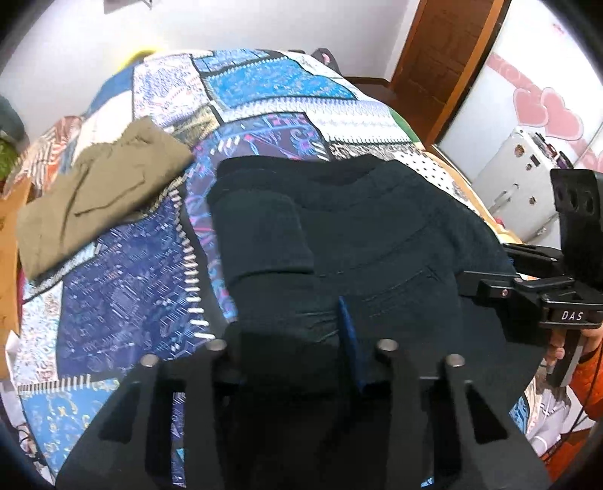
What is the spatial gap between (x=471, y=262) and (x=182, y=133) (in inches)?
15.28

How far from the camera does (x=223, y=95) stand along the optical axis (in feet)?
1.202

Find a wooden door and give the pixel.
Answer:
[444,57]

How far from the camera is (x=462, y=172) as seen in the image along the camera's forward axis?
1.104 m

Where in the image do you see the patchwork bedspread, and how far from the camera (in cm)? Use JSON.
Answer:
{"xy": [124, 287], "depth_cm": 17.8}

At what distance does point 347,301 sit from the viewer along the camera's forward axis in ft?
0.355

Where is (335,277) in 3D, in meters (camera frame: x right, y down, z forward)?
(0.018, 0.018, 0.127)

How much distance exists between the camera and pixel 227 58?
44.3cm

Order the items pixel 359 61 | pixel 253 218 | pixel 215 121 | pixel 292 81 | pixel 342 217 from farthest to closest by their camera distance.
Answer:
pixel 359 61
pixel 292 81
pixel 215 121
pixel 342 217
pixel 253 218

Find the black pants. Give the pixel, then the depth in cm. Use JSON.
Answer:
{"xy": [357, 234], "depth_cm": 14.9}

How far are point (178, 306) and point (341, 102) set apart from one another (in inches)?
15.90

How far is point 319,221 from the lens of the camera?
5.81 inches

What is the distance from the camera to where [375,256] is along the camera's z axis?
0.141m

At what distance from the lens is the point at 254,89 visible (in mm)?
342

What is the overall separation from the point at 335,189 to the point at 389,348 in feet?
0.391

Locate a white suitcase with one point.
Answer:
(519, 181)

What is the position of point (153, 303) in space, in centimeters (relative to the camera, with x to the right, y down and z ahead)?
(-13.0, 5.1, 16.7)

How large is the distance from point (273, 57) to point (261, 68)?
0.275 feet

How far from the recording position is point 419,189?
169 millimetres

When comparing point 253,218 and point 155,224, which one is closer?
point 253,218

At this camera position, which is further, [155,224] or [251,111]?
[251,111]
